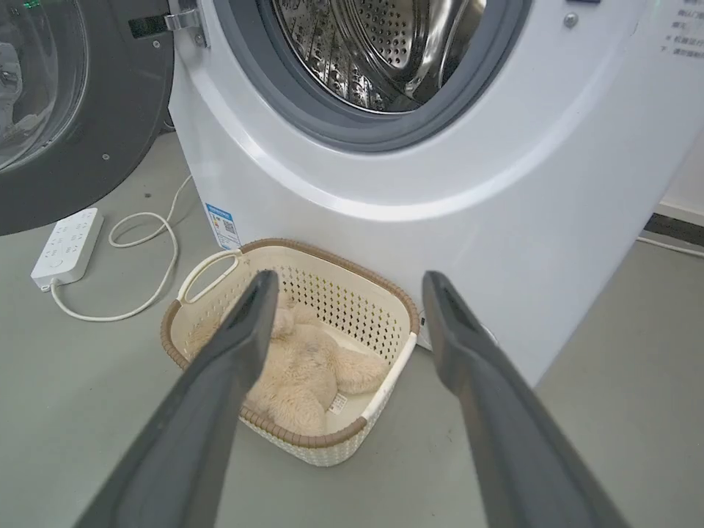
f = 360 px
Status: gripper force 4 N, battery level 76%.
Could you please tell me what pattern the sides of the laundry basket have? The sides of the basket are covered with rows of small holes.
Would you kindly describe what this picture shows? A gripper is positioned over a cream basket holding a fluffy beige plush item, in front of an open white washing machine with a power strip on the floor nearby.
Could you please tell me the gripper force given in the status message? The gripper force is 4 N.
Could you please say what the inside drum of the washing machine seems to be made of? The drum seems to be made of shiny metal, probably stainless steel.
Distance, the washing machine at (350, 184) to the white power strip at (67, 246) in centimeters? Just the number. 70.1
